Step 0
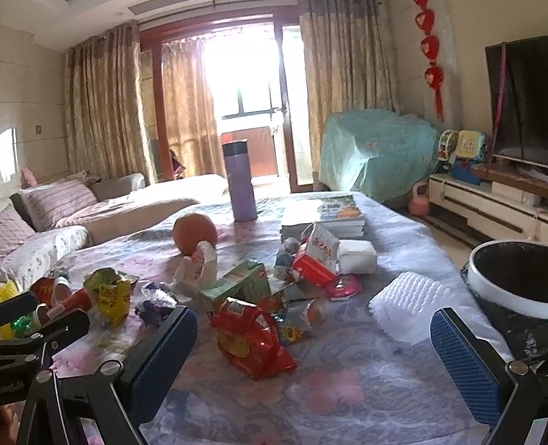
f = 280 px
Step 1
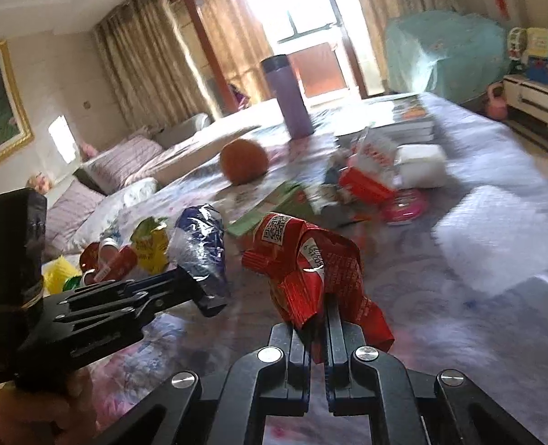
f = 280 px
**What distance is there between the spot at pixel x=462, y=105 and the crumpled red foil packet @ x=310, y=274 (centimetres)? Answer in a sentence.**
In the real scene, the spot at pixel x=462, y=105 and the crumpled red foil packet @ x=310, y=274 are separated by 191 cm, point to point.

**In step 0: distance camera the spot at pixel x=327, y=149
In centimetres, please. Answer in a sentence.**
The spot at pixel x=327, y=149 has a depth from the camera of 252 cm.

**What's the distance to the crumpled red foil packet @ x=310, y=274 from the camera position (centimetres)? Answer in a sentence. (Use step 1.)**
The crumpled red foil packet @ x=310, y=274 sits 11 cm from the camera.

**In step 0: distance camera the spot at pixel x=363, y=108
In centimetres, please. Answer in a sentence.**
In camera coordinates, the spot at pixel x=363, y=108 has a depth of 261 cm.

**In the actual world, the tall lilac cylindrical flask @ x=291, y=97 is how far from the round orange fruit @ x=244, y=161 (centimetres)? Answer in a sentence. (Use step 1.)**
The distance separating the tall lilac cylindrical flask @ x=291, y=97 and the round orange fruit @ x=244, y=161 is roughly 20 cm.

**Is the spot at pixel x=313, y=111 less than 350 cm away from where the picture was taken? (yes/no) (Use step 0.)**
yes

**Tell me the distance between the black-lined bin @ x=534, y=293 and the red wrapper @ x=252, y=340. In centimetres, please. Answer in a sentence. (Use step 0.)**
The vector from the black-lined bin @ x=534, y=293 to the red wrapper @ x=252, y=340 has a length of 44 cm.

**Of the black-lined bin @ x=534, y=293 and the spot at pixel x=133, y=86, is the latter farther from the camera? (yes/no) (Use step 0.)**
yes

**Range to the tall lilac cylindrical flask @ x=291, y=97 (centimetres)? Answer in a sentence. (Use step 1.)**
The depth of the tall lilac cylindrical flask @ x=291, y=97 is 56 cm.

